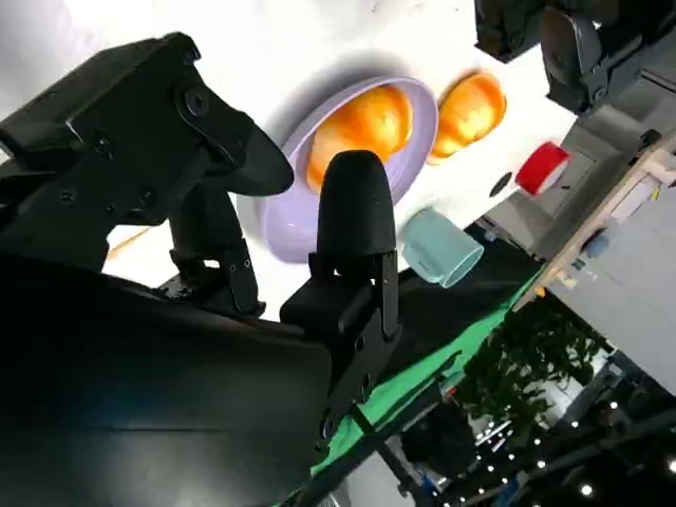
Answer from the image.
Operator: How far is the spot at <438, 232> from me, looking through this camera?
Robot: approx. 0.559 m
Operator: Depth comparison between the spot at <383, 480> and the spot at <350, 50>: which is farther?
Robot: the spot at <383, 480>
Operator: Please give distance of the spot at <379, 71> from the spot at <383, 480>.
Robot: approx. 1.736 m
Operator: What's the range from the camera to the spot at <540, 154>?
Robot: approx. 0.724 m
Operator: Please report the distance between the lens and the spot at <379, 71>.
Robot: approx. 0.319 m
Operator: Estimate the true distance between the spot at <424, 138> and the spot at <438, 232>.
Robot: approx. 0.190 m
